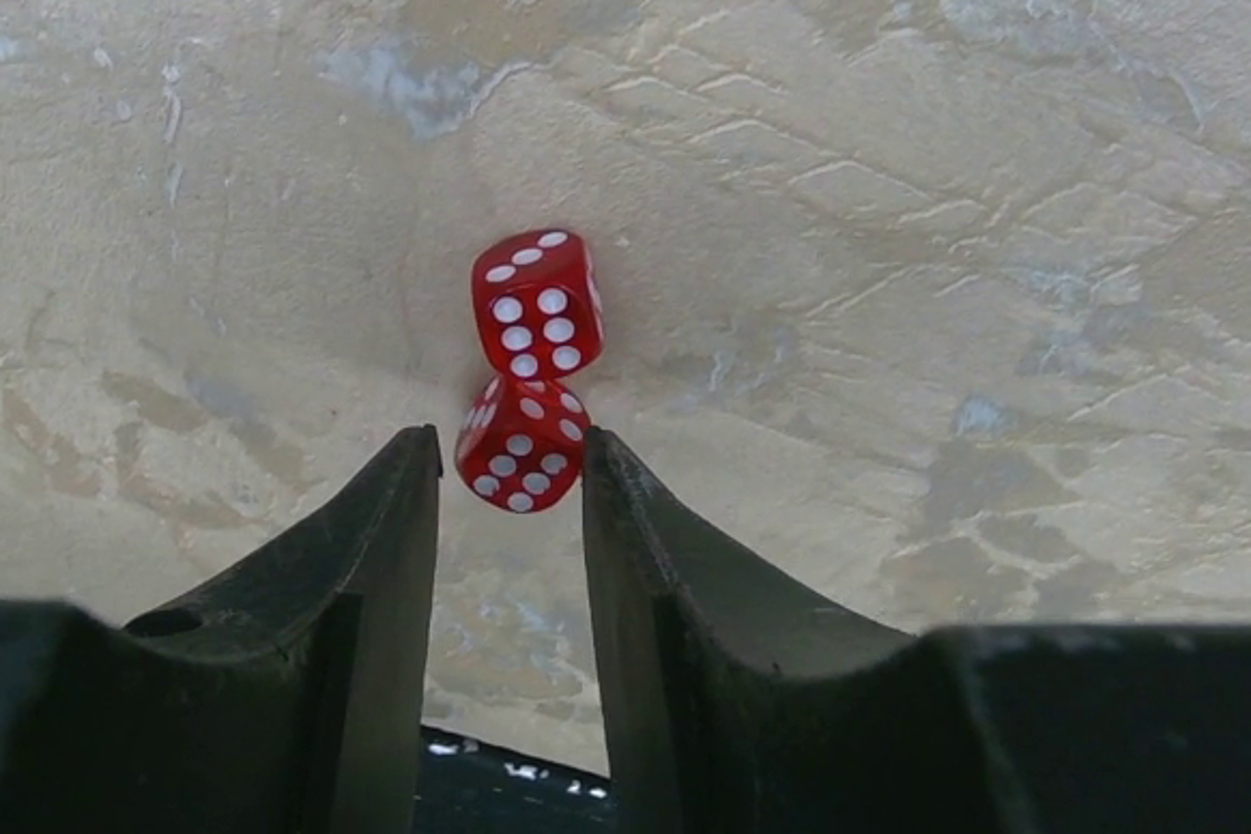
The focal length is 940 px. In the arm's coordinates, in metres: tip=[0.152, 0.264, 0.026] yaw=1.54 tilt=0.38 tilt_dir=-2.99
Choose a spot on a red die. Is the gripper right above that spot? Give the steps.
Red die: pixel (534, 271)
Spot straight below the gripper: (504, 502)
Error right in the image: about 0.004 m
Error up in the image: about 0.038 m
Image right, in the arm's axes = (cos(yaw), sin(yaw)) = (cos(1.54), sin(1.54)) = (0.031, 1.000)
Image up, in the arm's axes = (-sin(yaw), cos(yaw)) = (-1.000, 0.031)
Move = error right * image right + error up * image up = 0.004 * (0.031, 1.000) + 0.038 * (-1.000, 0.031) = (-0.038, 0.005) m
Goal = tip + move = (0.152, 0.264) + (-0.038, 0.005) = (0.114, 0.269) m
Length of the move = sqrt((-0.038)^2 + 0.005^2) = 0.038 m
Lined up (within 0.02 m)? 0.038 >= 0.02, so no
